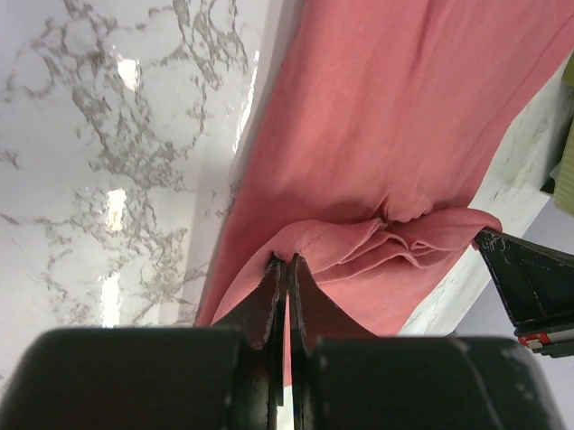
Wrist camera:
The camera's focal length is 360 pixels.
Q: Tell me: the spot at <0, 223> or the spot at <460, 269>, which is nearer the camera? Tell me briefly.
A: The spot at <0, 223> sits closer.
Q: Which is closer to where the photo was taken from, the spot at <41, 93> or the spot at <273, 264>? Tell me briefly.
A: The spot at <41, 93> is in front.
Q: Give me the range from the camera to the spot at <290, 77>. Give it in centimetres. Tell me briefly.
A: Its depth is about 14.5 centimetres.
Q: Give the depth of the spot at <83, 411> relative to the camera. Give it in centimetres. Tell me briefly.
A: Its depth is about 2.9 centimetres.
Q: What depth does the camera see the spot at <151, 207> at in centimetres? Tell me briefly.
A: Maybe 14.4 centimetres.
